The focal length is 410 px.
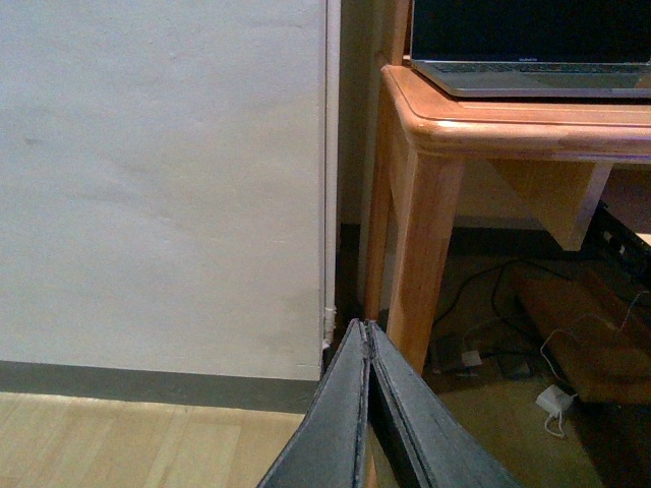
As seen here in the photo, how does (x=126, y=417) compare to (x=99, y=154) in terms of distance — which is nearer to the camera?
(x=99, y=154)

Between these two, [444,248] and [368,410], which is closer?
[368,410]

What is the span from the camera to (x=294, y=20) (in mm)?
535

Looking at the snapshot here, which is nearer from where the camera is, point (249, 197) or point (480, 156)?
point (480, 156)

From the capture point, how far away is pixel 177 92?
22.77 inches

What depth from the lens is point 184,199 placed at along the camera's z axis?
666mm

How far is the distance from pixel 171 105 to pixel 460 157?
455mm

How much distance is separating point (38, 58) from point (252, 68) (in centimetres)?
30.0

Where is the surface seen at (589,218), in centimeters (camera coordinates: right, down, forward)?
(21.6, -2.6, 32.8)

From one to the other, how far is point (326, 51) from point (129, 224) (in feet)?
1.408

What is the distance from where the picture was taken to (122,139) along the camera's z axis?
2.021 feet

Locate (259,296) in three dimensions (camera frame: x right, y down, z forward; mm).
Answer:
(-123, 88, 770)

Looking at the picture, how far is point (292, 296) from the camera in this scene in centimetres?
77.0

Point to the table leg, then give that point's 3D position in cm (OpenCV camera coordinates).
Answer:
[422, 234], at (8.4, -1.3, 35.2)

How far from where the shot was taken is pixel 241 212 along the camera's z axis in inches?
26.72

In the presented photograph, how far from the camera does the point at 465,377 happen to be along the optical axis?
1002mm

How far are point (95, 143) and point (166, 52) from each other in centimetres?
18.6

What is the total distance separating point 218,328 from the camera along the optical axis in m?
0.817
